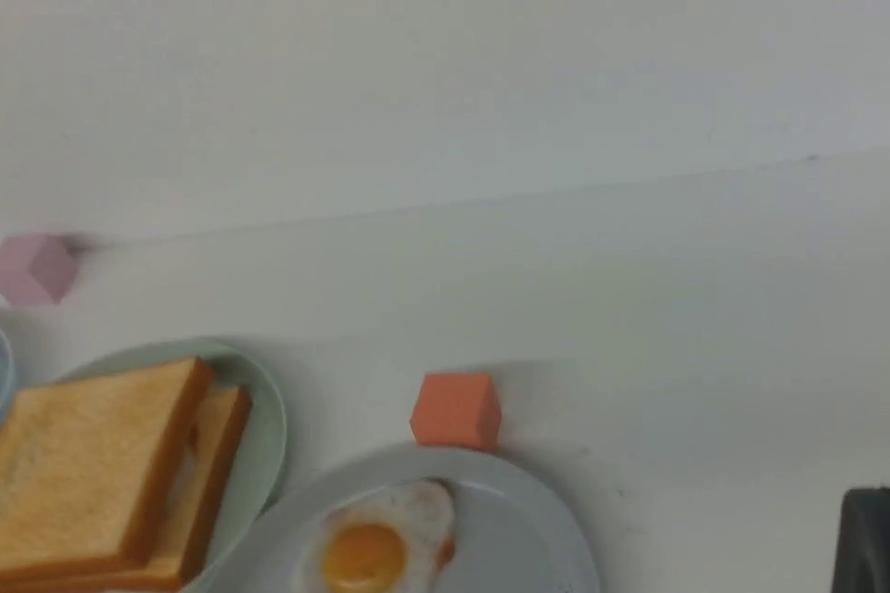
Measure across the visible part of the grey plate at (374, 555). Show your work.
True size ≈ 17.1 cm
Opposite edges: (232, 555), (591, 555)
Size in pixels = 591 − 232 = 359 px
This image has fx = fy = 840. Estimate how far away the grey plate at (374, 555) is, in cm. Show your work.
Distance from the camera = focal length × true size ÷ size in pixels = 840 × 17.1 ÷ 359 = 40.0 cm
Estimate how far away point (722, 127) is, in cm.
54.1
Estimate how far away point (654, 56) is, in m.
0.501
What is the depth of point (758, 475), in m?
0.410
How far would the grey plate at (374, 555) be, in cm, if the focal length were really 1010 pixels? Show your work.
Distance from the camera = focal length × true size ÷ size in pixels = 1010 × 17.1 ÷ 359 = 48.1 cm
